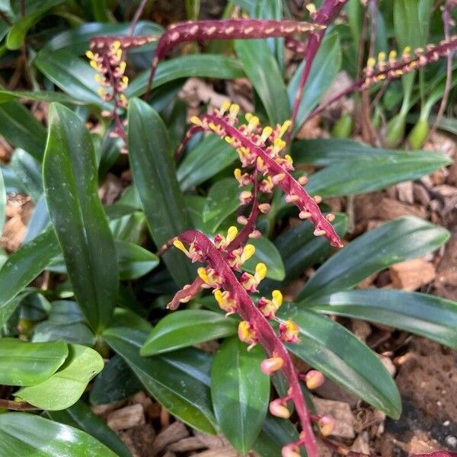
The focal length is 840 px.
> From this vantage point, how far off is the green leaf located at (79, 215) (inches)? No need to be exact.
approximately 19 inches
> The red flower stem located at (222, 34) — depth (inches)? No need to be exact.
approximately 19 inches
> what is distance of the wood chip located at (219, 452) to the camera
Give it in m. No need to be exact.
approximately 0.51 metres
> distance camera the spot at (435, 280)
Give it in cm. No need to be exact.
approximately 62 centimetres
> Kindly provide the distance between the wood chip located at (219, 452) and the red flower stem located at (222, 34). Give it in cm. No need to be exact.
approximately 25 centimetres
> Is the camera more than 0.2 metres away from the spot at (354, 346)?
yes
